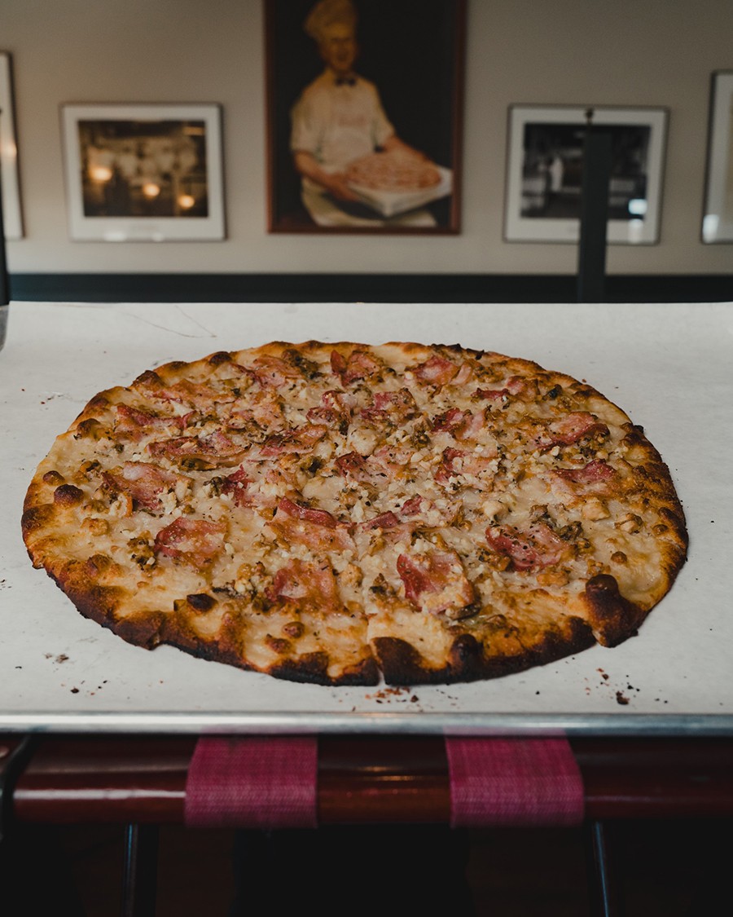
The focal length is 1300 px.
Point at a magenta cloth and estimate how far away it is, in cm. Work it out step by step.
Pixel: (513, 782)
Endpoints: (449, 775), (583, 790)
Apparent span = sqrt((583 - 449)**2 + (790 - 775)**2) = 135 px
True span ~ 6.9 cm
Distance = focal length * true span / apparent span = 1300 * 6.9 / 135 = 66.4 cm
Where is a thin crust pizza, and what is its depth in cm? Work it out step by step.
Pixel: (357, 511)
Endpoints: (27, 501), (682, 525)
Apparent span = sqrt((682 - 27)**2 + (525 - 501)**2) = 655 px
True span ~ 40.5 cm
Distance = focal length * true span / apparent span = 1300 * 40.5 / 655 = 80.4 cm
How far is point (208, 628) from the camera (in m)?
0.74
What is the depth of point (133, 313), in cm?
96.6
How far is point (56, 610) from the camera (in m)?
0.75
